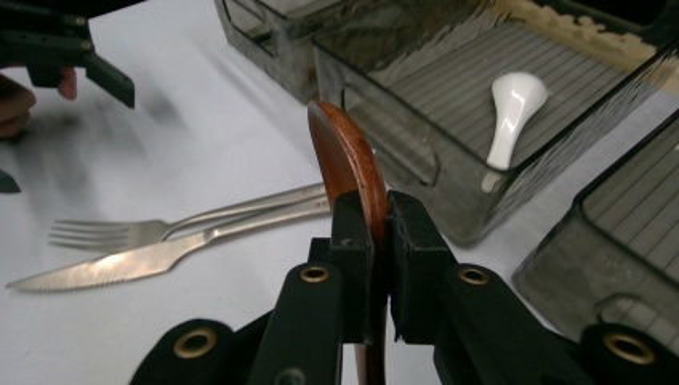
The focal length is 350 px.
What's the camera depth reading for point column 223, row 364? Answer in meters. Roughly is fine. Tell me briefly. Answer: Approximately 0.05 m.
Depth check: which is nearer the camera, point column 247, row 60 or point column 410, row 326? Answer in a sentence. Answer: Point column 410, row 326 is in front.
Quick one: depth of point column 655, row 132? Answer in meters. Roughly is fine. Answer in a sentence. Answer: Point column 655, row 132 sits about 0.16 m away.
Between point column 279, row 60 and point column 426, row 135, which is nearer the lens? Answer in a sentence. Answer: The nearer one is point column 426, row 135.
How far is point column 194, row 48 from me, looking through this camera? Answer in meters. Roughly is fine. Answer in a sentence. Answer: It's 0.37 m away.
